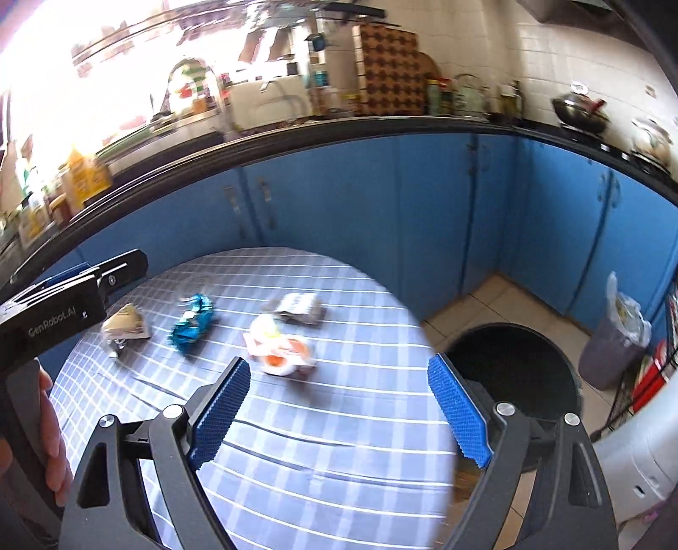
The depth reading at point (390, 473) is 151 mm.
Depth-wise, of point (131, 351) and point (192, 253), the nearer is point (131, 351).
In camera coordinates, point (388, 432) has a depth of 179 mm.
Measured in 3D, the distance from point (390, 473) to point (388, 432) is 35 mm.
